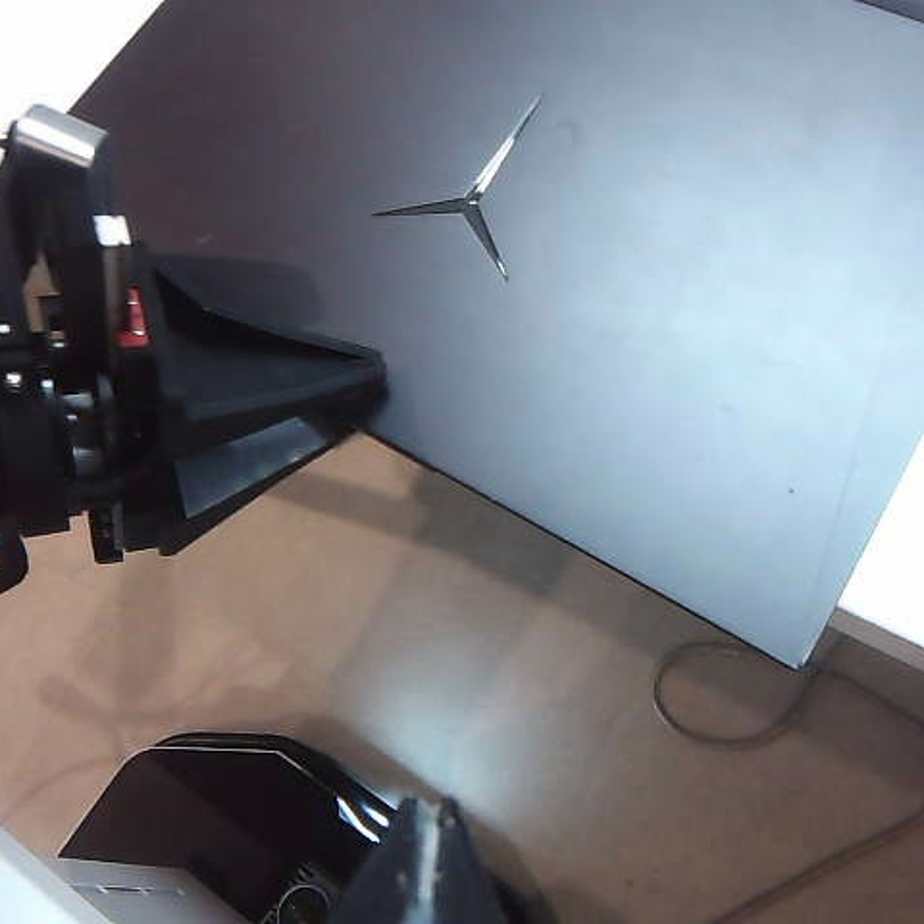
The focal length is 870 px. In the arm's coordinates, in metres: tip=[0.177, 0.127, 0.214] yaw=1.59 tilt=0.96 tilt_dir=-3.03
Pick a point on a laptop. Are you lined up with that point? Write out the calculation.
Laptop: pixel (668, 255)
Where the gripper would land if lowered vertically: (621, 831)
Error right in the picture ≈ 0.042 m
Error up in the picture ≈ 0.191 m
Picture right, in the arm's axes = (cos(yaw), sin(yaw)) = (cos(1.59), sin(1.59)) = (-0.019, 1.000)
Picture up, in the arm's axes = (-sin(yaw), cos(yaw)) = (-1.000, -0.019)
Move = error right * picture right + error up * picture up = 0.042 * (-0.019, 1.000) + 0.191 * (-1.000, -0.019) = (-0.192, 0.038) m
Target = tip + move = (0.177, 0.127) + (-0.192, 0.038) = (-0.015, 0.165) m
Distance to move = sqrt((-0.192)^2 + 0.038^2) = 0.196 m
Lined up (within 0.02 m)? 0.196 >= 0.02, so no
